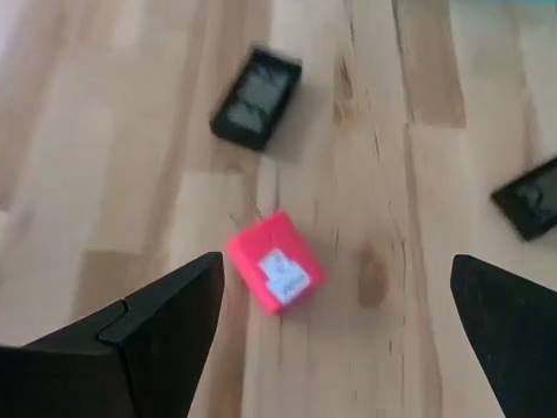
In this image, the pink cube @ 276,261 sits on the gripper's left.
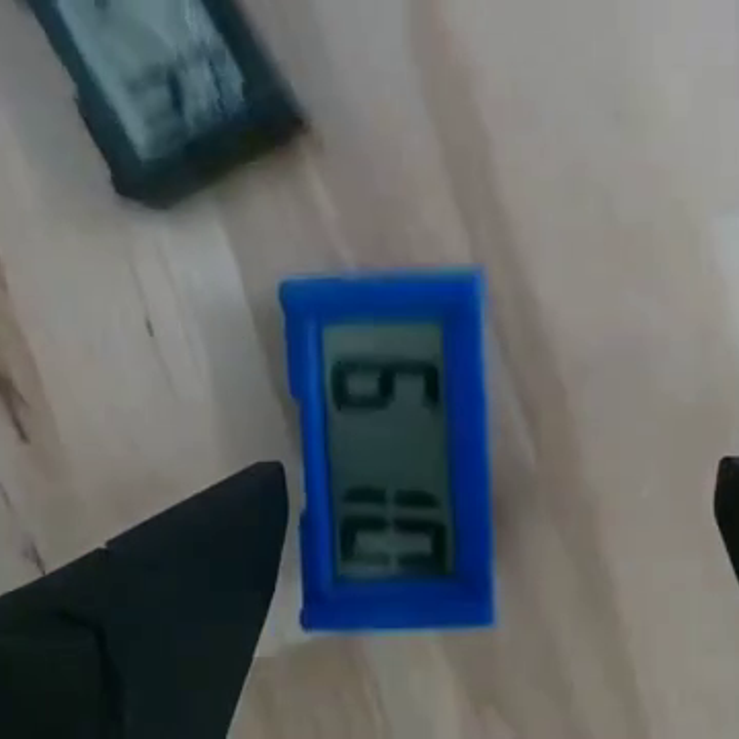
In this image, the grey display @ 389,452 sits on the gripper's left.
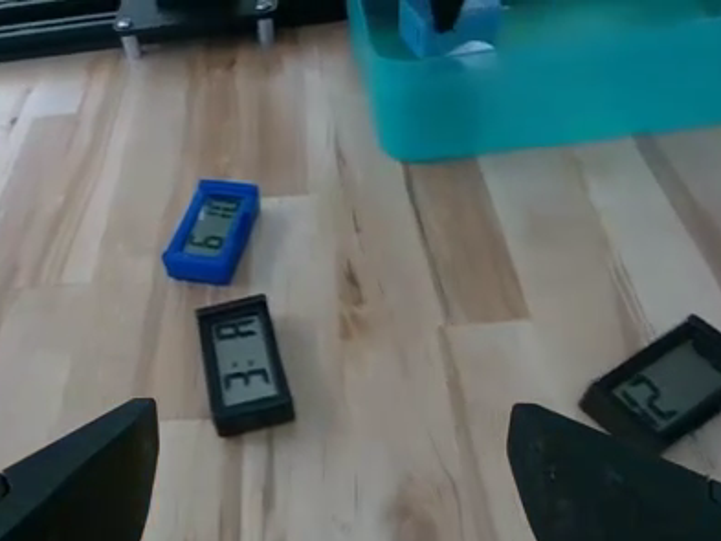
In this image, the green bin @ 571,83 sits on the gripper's right.
